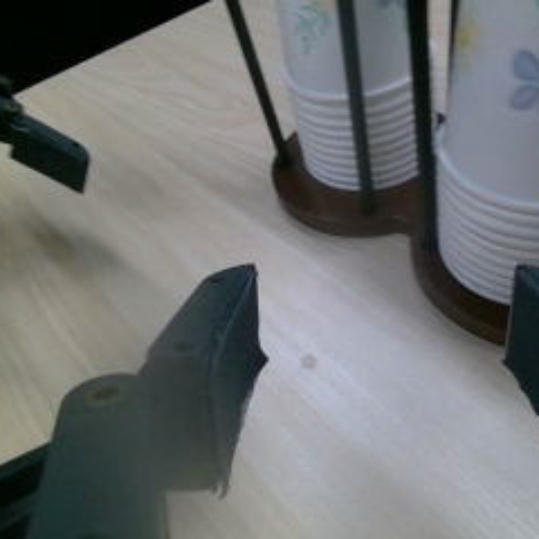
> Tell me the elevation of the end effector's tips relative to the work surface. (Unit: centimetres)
about 8.1 centimetres
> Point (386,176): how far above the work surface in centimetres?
about 2.0 centimetres
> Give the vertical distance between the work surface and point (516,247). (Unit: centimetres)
about 4.5 centimetres
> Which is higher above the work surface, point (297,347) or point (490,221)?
point (490,221)
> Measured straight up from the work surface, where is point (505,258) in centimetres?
about 3.8 centimetres
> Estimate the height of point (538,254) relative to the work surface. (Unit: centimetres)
about 4.3 centimetres
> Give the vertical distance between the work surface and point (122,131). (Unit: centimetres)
about 0.0 centimetres
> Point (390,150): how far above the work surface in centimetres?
about 3.5 centimetres
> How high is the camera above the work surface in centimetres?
about 17.0 centimetres
